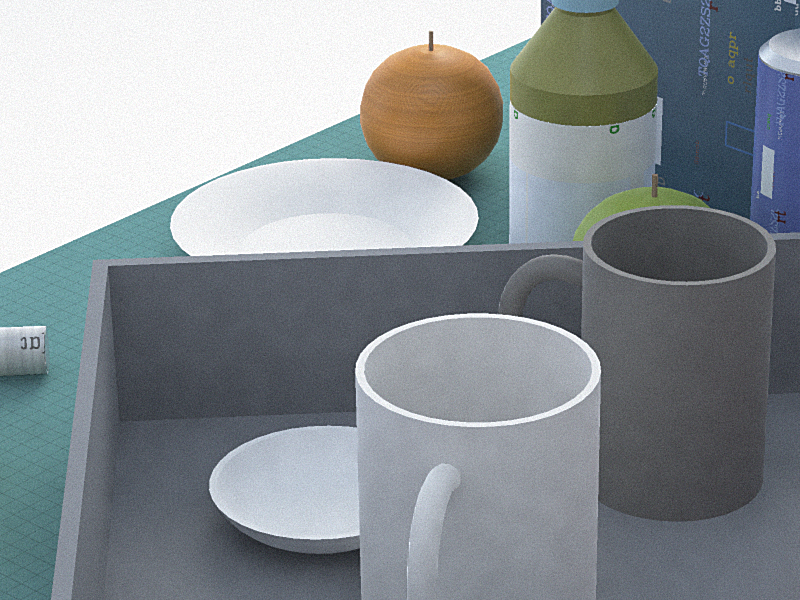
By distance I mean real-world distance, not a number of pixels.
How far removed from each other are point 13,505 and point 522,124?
29.5cm

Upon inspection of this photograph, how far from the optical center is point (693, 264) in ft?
3.241

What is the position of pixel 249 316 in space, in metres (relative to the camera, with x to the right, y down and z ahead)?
(-0.062, 0.007, 1.022)

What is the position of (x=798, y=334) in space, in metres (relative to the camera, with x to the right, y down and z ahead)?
(0.167, 0.014, 1.041)

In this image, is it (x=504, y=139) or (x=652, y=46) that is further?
(x=504, y=139)

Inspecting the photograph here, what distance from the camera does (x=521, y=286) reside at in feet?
3.202

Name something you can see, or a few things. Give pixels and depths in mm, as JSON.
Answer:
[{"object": "bowl", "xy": [293, 489], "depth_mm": 979}, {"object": "mug", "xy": [673, 354], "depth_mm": 929}]

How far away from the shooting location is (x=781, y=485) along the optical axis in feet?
3.226

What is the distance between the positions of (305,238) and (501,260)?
0.203 meters

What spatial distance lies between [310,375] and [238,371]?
0.030 meters

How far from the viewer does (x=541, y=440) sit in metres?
0.826

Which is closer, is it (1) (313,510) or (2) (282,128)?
(1) (313,510)

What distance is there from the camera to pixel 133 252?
1.199 metres

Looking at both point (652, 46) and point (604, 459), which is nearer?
point (604, 459)

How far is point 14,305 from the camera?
114.8cm

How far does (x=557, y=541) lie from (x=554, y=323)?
19.8 cm

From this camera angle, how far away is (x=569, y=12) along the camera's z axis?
1103 mm

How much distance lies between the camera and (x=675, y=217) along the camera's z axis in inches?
38.60
